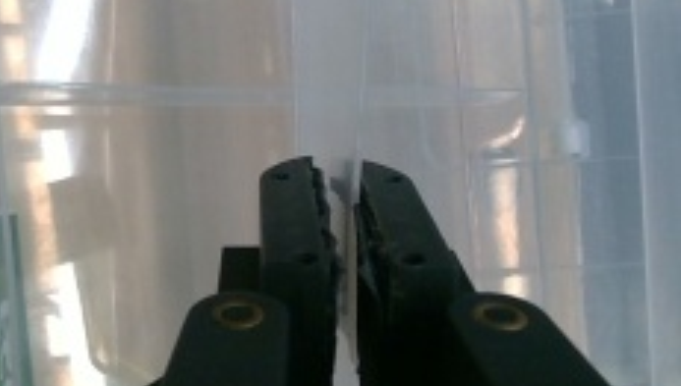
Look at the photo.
The spot at pixel <408, 299> has a depth from the camera of 8.0 cm.
The camera depth at the spot at pixel <246, 313> is 7.4 cm.
From the viewpoint of this photo, the spot at pixel <240, 304> is 7.5 cm away.
